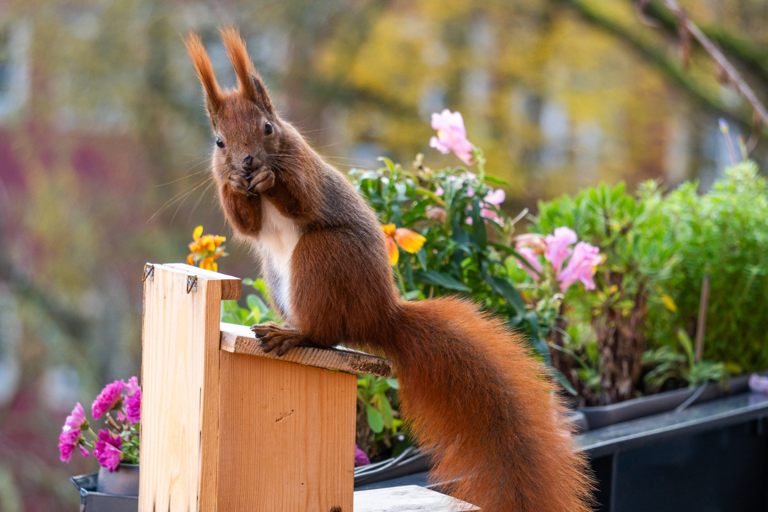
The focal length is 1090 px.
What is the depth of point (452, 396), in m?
0.718
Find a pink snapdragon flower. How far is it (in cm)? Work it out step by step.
Location: (559, 256)
Endpoints: (517, 243), (596, 269)
Apparent size = √((596 − 517)² + (269 − 243)²) = 83 px
Real size ≈ 7.7 cm
Depth = focal length × real size ÷ apparent size = 1090 × 7.7 ÷ 83 = 101.1 cm
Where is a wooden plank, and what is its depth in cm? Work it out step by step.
Location: (306, 354)
Endpoints: (222, 338), (391, 370)
Apparent size = √((391 − 222)² + (370 − 338)²) = 172 px
Real size ≈ 11.0 cm
Depth = focal length × real size ÷ apparent size = 1090 × 11.0 ÷ 172 = 69.7 cm
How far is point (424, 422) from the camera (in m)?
0.728
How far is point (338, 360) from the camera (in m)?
0.694
